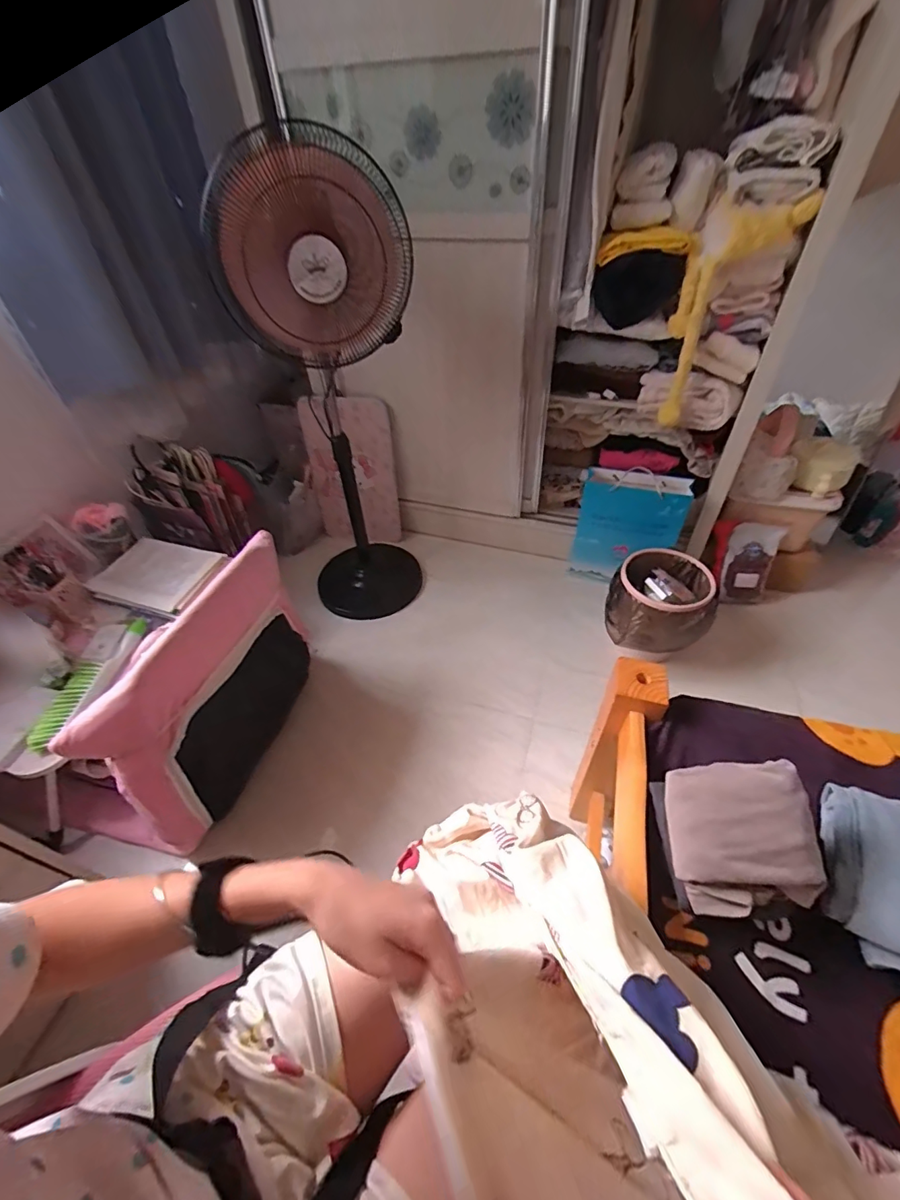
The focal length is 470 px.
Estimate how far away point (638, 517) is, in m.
1.242
